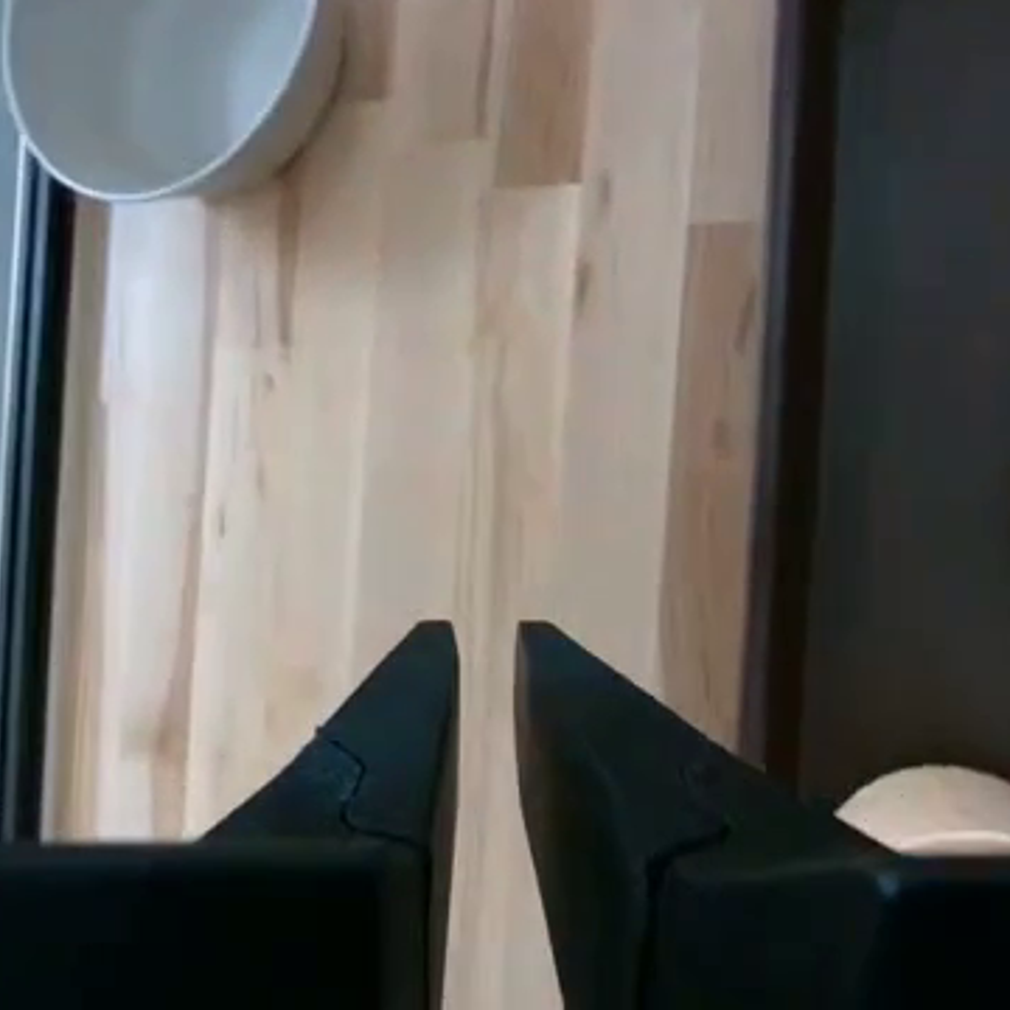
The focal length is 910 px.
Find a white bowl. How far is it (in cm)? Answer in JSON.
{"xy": [166, 88], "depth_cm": 46.7}
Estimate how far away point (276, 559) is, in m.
0.43
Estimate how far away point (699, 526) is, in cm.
35.9
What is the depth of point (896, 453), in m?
0.33
